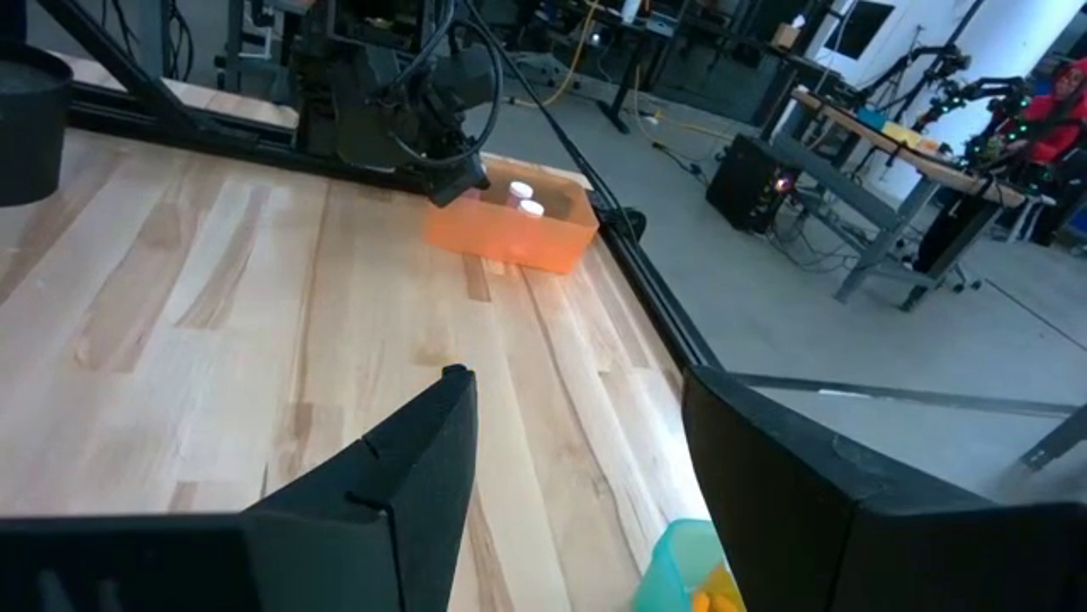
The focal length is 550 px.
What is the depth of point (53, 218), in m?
0.436
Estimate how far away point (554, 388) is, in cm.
46.9
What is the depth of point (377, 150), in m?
0.425
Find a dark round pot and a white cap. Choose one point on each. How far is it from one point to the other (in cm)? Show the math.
Dark round pot: at (36, 75), depth ≈ 42.6 cm
White cap: at (530, 206), depth ≈ 59.6 cm
Gap across the image ≈ 39.0 cm
Depth gap = 59.6 − 42.6 = 17.0 cm
Straight-line distance = √(gap across the image² + depth gap²) = √(39.0² + 17.0²) = 42.5 cm
